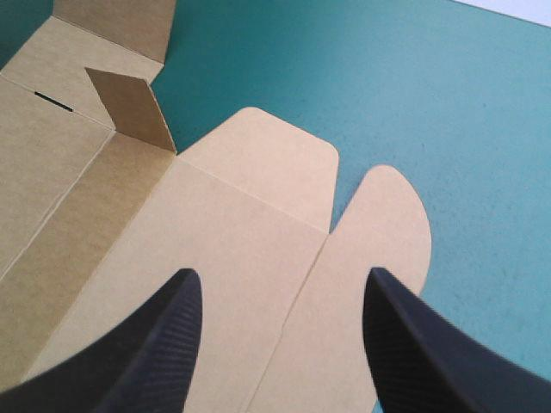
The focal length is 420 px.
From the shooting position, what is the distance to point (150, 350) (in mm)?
79

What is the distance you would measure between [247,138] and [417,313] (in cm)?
40.0

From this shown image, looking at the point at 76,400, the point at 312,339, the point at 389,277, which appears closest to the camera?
the point at 76,400

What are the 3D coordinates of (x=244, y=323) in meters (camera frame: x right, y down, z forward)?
(-0.029, 0.130, 0.404)

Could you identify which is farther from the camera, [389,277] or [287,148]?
[287,148]

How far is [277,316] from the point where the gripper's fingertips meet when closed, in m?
0.30

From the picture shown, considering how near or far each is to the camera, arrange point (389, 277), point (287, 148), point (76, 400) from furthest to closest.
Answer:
point (287, 148), point (389, 277), point (76, 400)

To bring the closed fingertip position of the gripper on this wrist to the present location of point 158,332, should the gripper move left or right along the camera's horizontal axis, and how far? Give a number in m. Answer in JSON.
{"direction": "left", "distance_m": 0.025}

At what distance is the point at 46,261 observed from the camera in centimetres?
43.2

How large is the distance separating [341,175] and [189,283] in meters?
0.36

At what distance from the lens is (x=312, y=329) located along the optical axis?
399mm

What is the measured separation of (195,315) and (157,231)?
34.5 centimetres

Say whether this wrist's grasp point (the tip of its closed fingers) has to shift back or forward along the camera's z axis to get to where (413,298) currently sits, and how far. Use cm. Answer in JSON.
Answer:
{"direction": "back", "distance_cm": 2.2}

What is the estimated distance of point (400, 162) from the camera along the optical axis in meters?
0.46

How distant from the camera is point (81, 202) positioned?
0.46m

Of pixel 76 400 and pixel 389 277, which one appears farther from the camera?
pixel 389 277

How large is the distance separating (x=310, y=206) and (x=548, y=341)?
24.8cm

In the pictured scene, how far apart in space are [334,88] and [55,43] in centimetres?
35.4

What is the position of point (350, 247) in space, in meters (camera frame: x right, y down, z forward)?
(0.077, 0.061, 0.428)

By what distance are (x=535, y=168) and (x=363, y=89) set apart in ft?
0.65

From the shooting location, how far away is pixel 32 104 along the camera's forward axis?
0.51 metres

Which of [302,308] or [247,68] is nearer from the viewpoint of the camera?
[302,308]

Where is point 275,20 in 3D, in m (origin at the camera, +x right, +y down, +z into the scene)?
(0.001, -0.211, 0.541)

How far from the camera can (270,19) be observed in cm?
54.2

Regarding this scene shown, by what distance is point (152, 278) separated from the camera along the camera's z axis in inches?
16.67

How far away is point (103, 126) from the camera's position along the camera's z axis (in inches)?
19.31

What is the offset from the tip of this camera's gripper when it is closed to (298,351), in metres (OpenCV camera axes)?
(0.020, 0.119, 0.270)
